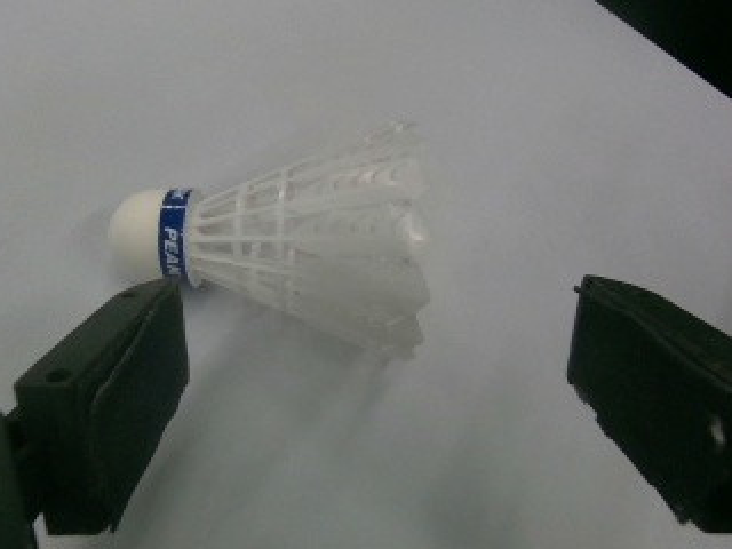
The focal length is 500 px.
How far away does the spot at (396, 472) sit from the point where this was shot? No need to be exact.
It's about 14 cm away.
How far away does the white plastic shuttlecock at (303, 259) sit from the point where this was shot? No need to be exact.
It's about 11 cm away.
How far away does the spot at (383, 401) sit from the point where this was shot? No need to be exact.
It's about 14 cm away.
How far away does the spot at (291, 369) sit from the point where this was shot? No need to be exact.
It's about 14 cm away.
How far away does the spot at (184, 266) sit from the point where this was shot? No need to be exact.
It's about 12 cm away.
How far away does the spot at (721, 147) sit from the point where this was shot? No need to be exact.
It's about 28 cm away.
